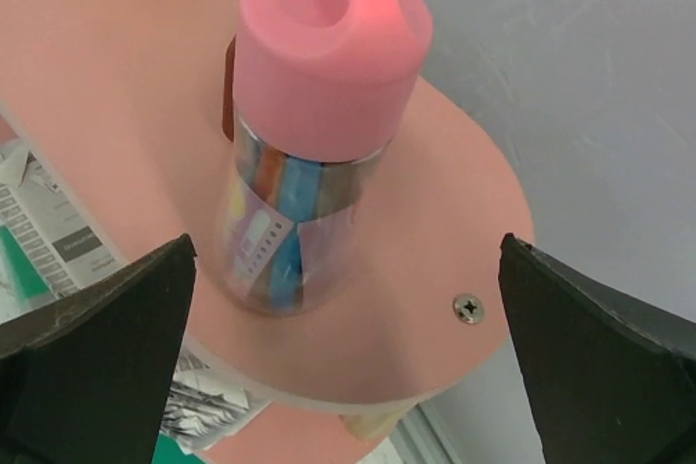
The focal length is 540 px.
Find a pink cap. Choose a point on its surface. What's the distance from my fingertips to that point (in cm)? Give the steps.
Where the fingertips would meet: pixel (344, 252), depth ≈ 14.9 cm
Pink cap: pixel (334, 31), depth ≈ 10.1 cm
Ahead = object depth − fingertip depth = 10.1 − 14.9 = -4.8 cm
Right of the fingertips ≈ -0.1 cm
Down from the fingertips ≈ -4.8 cm
Total distance = √(ahead² + right² + down²) = √((-4.8)² + (-0.1)² + (-4.8)²) = 6.8 cm
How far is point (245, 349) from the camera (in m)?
0.186
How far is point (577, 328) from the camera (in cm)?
9.8
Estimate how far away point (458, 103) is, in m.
0.418
